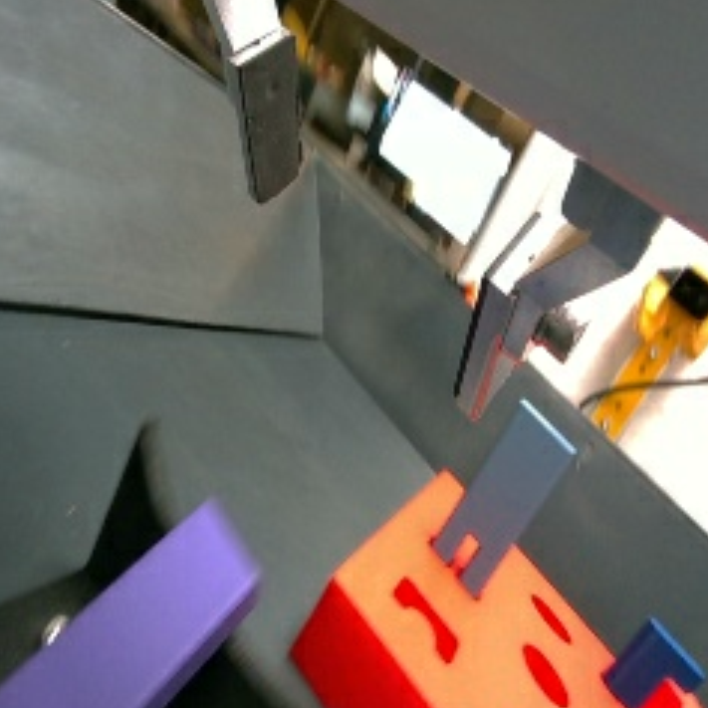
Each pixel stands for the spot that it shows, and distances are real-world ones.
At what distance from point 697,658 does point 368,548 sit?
0.397m

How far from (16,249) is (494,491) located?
1.129 feet

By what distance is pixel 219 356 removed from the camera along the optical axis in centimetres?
44.1

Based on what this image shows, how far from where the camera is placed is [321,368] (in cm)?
57.5

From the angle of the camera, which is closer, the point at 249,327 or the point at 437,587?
the point at 437,587

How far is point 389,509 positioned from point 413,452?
0.444 feet

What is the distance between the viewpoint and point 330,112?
3.481 feet

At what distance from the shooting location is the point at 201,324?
451 millimetres

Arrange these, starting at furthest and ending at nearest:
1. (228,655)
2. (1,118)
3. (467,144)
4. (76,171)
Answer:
(467,144)
(76,171)
(1,118)
(228,655)

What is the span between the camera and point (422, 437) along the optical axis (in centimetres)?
58.2

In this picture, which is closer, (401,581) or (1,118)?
(401,581)

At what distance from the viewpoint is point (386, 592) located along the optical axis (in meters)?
0.263

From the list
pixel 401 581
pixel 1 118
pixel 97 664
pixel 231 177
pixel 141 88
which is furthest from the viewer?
pixel 231 177

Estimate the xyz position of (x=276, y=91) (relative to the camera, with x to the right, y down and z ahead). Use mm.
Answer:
(-27, -69, 162)

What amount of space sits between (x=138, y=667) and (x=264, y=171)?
13.4 cm

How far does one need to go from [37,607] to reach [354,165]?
35.95 inches

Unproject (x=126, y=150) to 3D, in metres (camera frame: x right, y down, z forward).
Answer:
(-0.195, -0.131, 0.394)

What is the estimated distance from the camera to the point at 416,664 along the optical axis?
0.237 metres

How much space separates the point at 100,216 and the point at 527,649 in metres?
0.402

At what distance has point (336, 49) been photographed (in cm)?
106.4

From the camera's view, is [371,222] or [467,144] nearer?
[371,222]

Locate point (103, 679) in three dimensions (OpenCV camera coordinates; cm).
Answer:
(-7.7, 7.5, 14.0)

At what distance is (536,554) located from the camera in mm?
517
